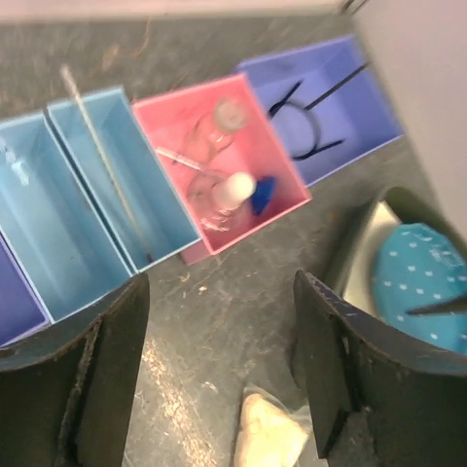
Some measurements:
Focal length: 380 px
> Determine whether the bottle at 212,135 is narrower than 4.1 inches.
Yes.
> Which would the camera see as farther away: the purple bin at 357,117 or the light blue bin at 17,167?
The purple bin.
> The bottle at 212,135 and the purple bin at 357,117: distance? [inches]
11.6 inches.
